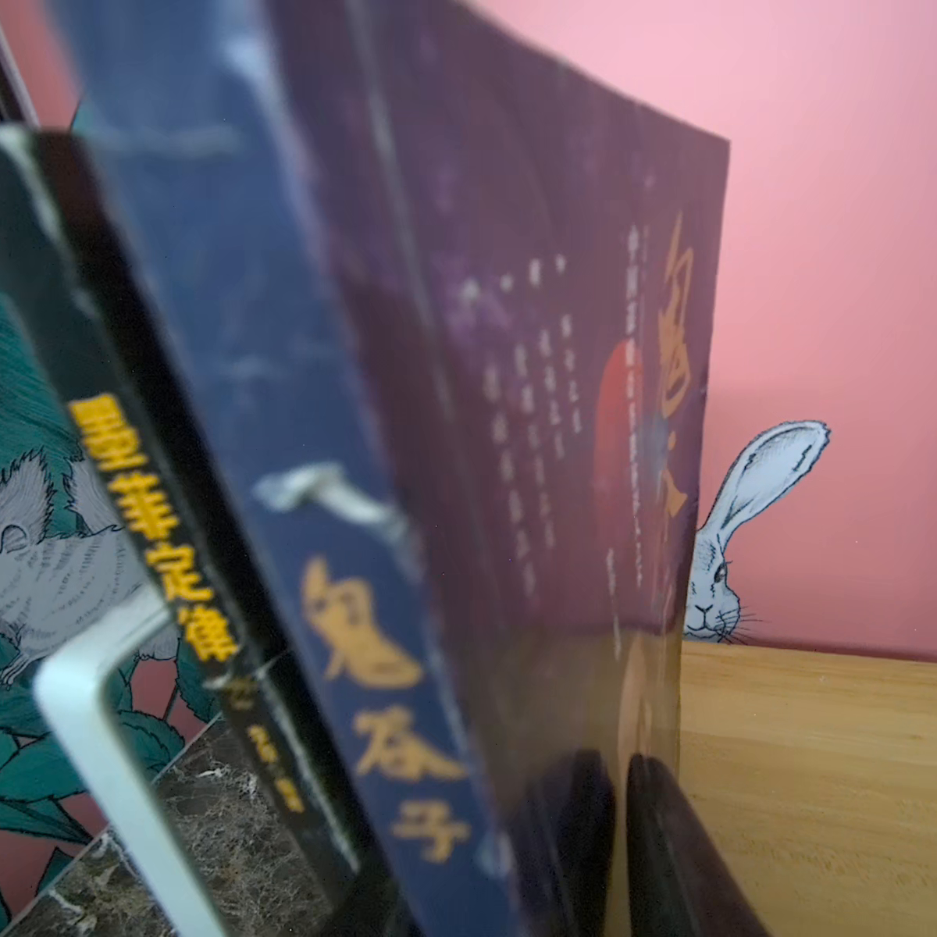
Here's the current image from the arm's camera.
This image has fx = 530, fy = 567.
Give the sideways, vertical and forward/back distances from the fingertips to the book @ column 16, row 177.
2.1 inches left, 3.5 inches up, 0.1 inches forward
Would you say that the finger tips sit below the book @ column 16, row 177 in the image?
yes
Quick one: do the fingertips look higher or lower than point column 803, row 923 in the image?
higher
